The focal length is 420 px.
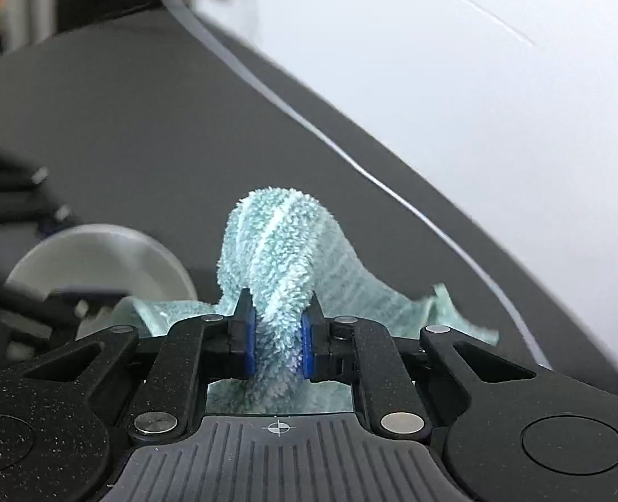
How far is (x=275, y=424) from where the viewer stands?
6.2 cm

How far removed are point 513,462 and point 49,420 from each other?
0.071 meters

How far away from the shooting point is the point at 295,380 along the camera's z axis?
0.113 m

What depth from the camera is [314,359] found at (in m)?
0.100

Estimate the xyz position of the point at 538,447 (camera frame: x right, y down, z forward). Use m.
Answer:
(0.036, 0.031, 0.053)

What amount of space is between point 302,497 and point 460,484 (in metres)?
0.022

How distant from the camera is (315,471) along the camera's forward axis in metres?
0.052

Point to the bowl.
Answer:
(106, 257)

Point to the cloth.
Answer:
[274,268]

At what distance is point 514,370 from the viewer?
0.255 feet

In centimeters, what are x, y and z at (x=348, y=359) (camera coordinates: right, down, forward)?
(1.0, 2.6, 9.7)

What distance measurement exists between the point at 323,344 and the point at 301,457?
0.048 metres

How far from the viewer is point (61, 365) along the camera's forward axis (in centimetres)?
7.2

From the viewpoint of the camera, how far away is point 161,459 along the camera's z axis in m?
0.052

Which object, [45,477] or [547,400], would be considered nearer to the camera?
[45,477]

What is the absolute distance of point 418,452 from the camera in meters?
0.055
